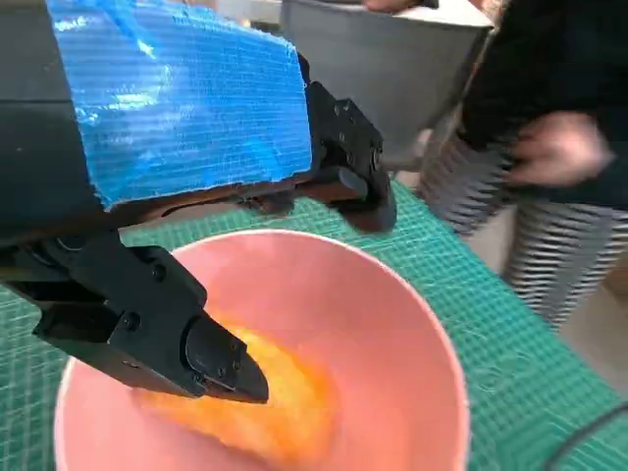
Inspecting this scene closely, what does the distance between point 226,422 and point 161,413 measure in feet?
0.119

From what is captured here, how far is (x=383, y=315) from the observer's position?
9.83 inches

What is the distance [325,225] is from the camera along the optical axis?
418 mm

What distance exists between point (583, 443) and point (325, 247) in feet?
0.767

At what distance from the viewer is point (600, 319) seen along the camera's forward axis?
45.86 inches

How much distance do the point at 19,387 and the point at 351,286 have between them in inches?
9.26

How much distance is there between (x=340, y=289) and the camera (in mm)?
272

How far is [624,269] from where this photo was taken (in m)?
1.224

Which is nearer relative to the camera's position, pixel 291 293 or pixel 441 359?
pixel 441 359

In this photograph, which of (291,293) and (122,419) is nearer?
(122,419)

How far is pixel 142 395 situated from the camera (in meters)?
0.205

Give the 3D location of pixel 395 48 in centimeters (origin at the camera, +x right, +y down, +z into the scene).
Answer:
(16.8, -38.4, 77.5)

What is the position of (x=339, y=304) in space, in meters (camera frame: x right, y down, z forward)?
(0.019, 0.047, 0.274)

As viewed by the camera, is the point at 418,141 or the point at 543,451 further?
the point at 418,141

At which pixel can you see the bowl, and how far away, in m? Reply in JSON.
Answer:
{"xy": [393, 333], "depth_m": 0.241}

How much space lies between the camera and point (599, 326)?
1.145 metres

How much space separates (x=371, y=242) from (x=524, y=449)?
0.217m

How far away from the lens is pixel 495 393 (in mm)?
294
